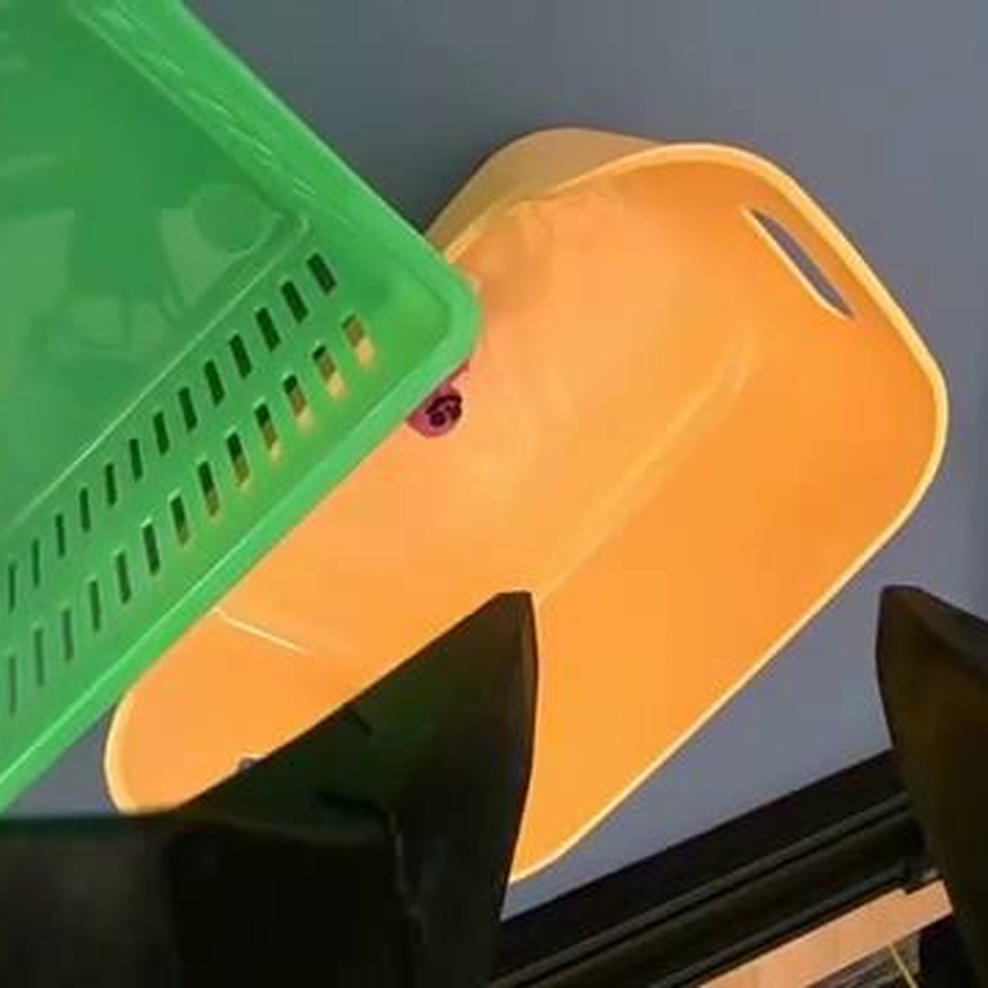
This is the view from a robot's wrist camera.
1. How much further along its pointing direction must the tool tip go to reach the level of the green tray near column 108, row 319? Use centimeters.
approx. 6.5 cm
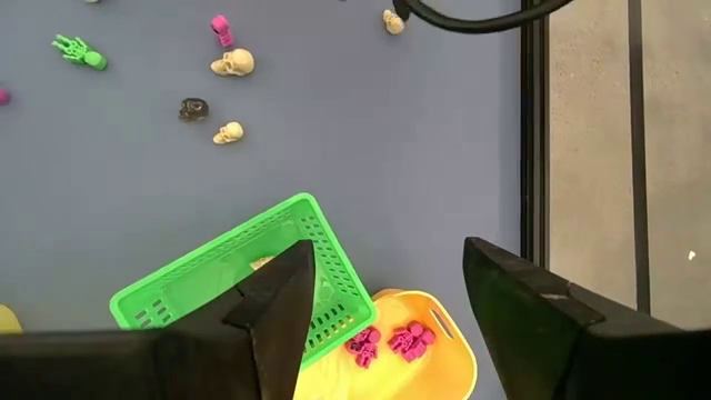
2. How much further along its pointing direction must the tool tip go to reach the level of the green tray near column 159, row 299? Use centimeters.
approx. 13.8 cm
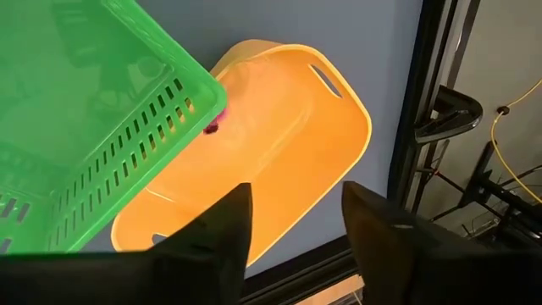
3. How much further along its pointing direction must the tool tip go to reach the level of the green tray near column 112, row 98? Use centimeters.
approx. 6.5 cm
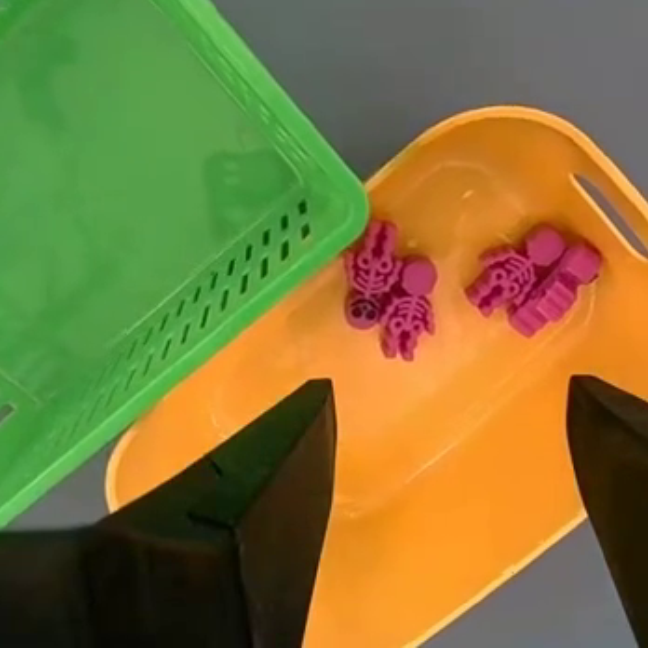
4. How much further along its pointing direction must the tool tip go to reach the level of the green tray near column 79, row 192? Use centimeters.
approx. 9.1 cm
